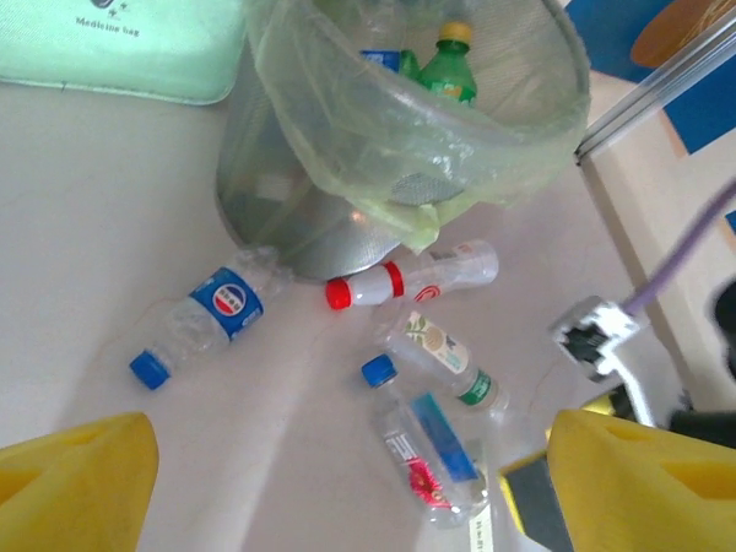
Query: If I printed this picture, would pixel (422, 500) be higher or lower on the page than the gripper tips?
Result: lower
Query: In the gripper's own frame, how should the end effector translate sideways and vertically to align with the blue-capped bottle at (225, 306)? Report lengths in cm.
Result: 10.4 centimeters left, then 14.0 centimeters down
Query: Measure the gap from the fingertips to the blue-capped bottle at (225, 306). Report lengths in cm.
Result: 32.7 centimeters
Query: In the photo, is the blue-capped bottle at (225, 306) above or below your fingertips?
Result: above
